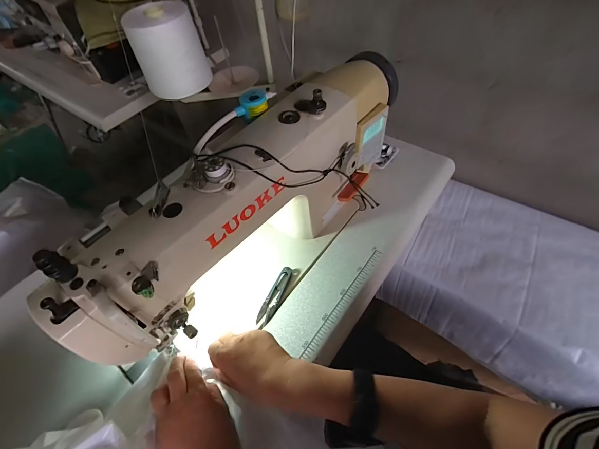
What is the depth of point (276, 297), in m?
0.474
